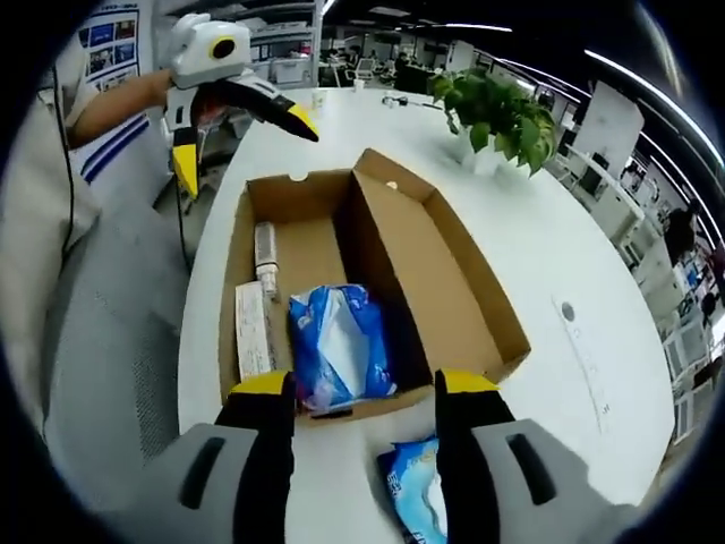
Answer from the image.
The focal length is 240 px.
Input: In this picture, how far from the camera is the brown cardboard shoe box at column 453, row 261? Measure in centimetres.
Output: Roughly 32.6 centimetres from the viewpoint.
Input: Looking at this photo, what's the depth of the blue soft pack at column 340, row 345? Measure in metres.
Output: Around 0.198 metres.
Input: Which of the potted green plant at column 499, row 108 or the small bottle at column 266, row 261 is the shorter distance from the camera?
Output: the small bottle
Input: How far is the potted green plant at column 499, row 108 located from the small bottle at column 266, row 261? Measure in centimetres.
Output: Somewhere around 55.6 centimetres.
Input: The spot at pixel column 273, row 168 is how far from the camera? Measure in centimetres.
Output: Roughly 47.6 centimetres from the viewpoint.
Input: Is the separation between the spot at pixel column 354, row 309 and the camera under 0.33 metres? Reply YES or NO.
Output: YES.
